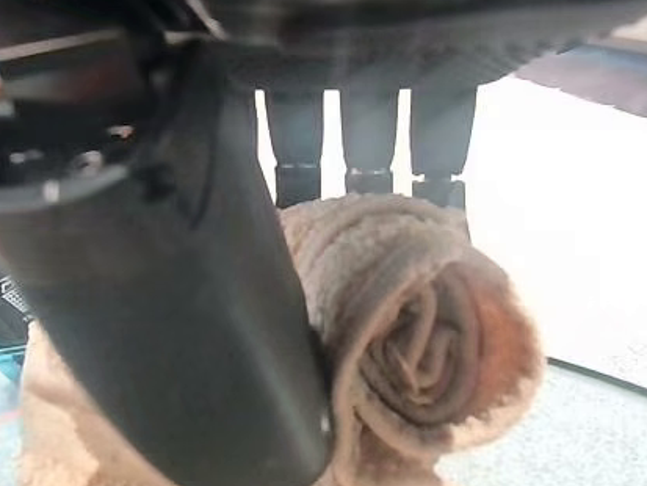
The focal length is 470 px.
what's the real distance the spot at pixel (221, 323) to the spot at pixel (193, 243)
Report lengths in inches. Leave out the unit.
0.5
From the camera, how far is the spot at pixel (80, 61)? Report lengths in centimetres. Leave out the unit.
5.4
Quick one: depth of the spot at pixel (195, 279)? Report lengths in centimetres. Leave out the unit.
6.2
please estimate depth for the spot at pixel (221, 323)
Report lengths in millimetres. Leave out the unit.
67
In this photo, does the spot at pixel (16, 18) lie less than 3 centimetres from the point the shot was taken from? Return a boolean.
false
